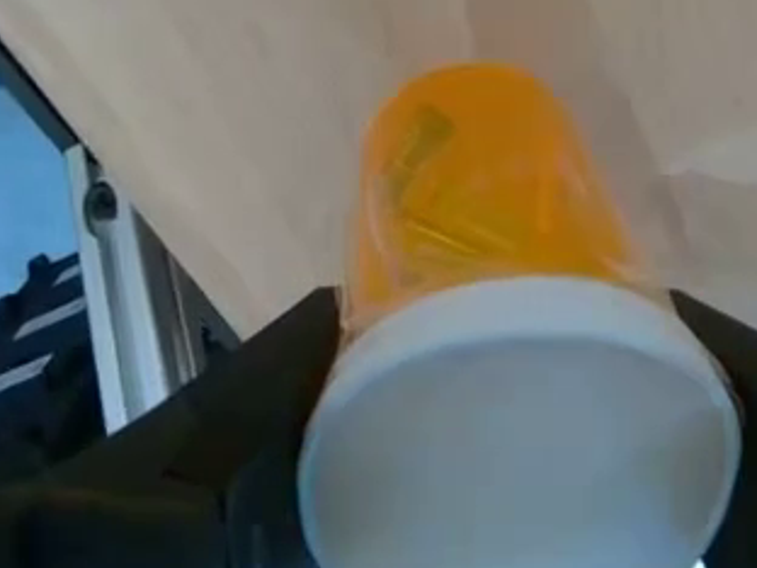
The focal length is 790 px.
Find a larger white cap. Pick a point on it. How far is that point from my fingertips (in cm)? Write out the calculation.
Where the fingertips would meet: at (507, 314), depth ≈ 10.9 cm
Larger white cap: at (520, 452), depth ≈ 7.4 cm
Ahead = object depth - fingertip depth = 7.4 - 10.9 = -3.5 cm
Right of the fingertips ≈ -0.2 cm
Down from the fingertips ≈ 0.7 cm
Total distance = sqrt(ahead^2 + right^2 + down^2) = sqrt((-3.5)^2 + (-0.2)^2 + 0.7^2) = 3.6 cm
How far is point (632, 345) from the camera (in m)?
0.07
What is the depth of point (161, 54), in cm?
14.8
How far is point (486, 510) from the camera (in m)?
0.08
